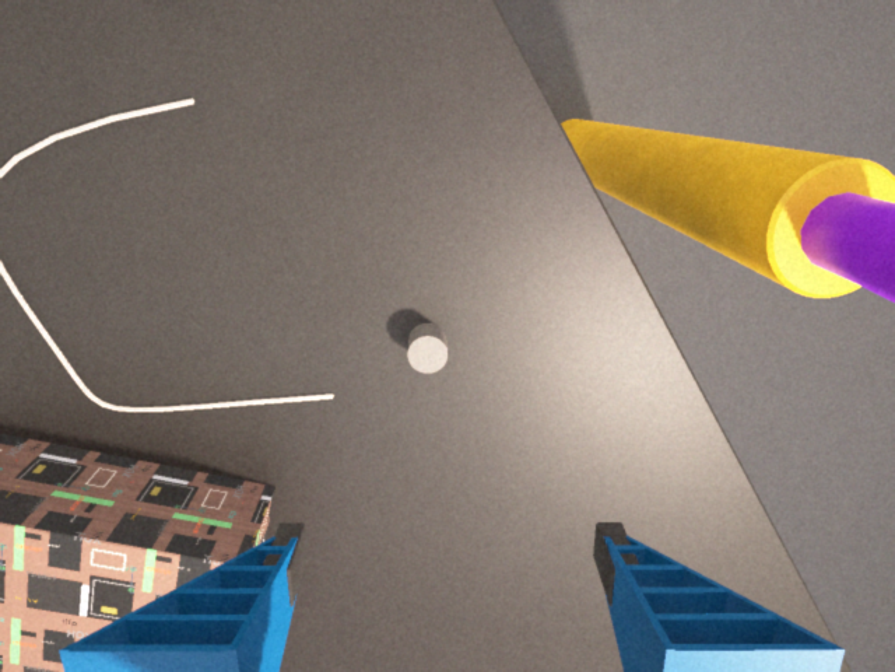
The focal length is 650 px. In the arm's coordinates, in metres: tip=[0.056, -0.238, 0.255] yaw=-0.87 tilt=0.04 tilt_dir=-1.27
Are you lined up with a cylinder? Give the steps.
Cylinder: pixel (427, 347)
Where the gripper would land: (434, 278)
Gap right in the image: about -0.006 m
Gap up in the image: about -0.040 m
Image right, in the arm's axes = (cos(yaw), sin(yaw)) = (cos(-0.87), sin(-0.87)) = (0.645, -0.764)
Image up, in the arm's axes = (-sin(yaw), cos(yaw)) = (0.764, 0.645)
Move = gap right * image right + gap up * image up = -0.006 * (0.645, -0.764) + (-0.040) * (0.764, 0.645) = (-0.034, -0.021) m
Target = tip + move = (0.056, -0.238) + (-0.034, -0.021) = (0.022, -0.259) m
Distance to move = sqrt((-0.034)^2 + (-0.021)^2) = 0.040 m
Lined up (within 0.02 m)? 0.040 >= 0.02, so no
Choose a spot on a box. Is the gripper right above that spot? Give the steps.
Box: pixel (105, 541)
Where the gripper would land: (434, 278)
Gap right in the image: about -0.203 m
Gap up in the image: about -0.136 m
Image right, in the arm's axes = (cos(yaw), sin(yaw)) = (cos(-0.87), sin(-0.87)) = (0.645, -0.764)
Image up, in the arm's axes = (-sin(yaw), cos(yaw)) = (0.764, 0.645)
Move = gap right * image right + gap up * image up = -0.203 * (0.645, -0.764) + (-0.136) * (0.764, 0.645) = (-0.235, 0.067) m
Target = tip + move = (0.056, -0.238) + (-0.235, 0.067) = (-0.179, -0.171) m
Distance to move = sqrt((-0.235)^2 + 0.067^2) = 0.244 m
Lined up (within 0.02 m)? 0.244 >= 0.02, so no
